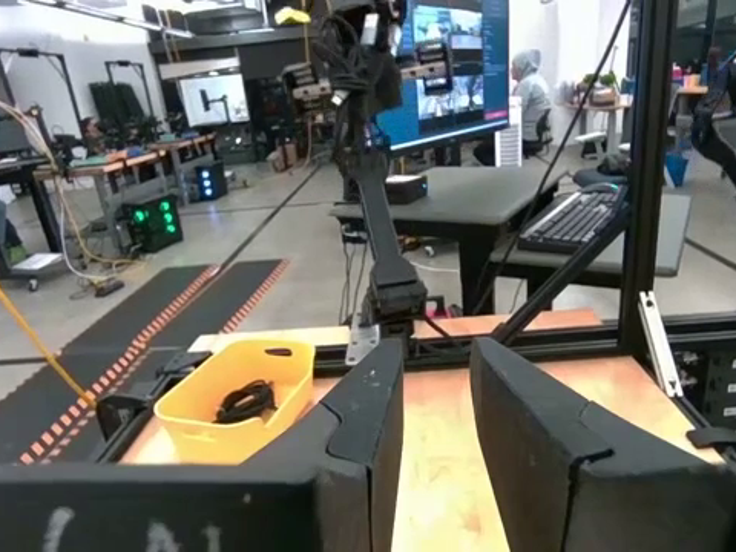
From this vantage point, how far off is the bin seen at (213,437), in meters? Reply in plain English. The distance from the camera to the bin seen at (213,437) is 0.571 m.
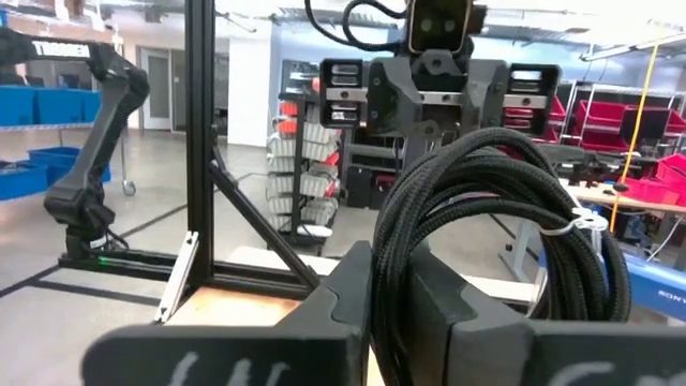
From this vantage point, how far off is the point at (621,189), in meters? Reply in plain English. The distance from the camera to the point at (621,189) is 2.168 m.
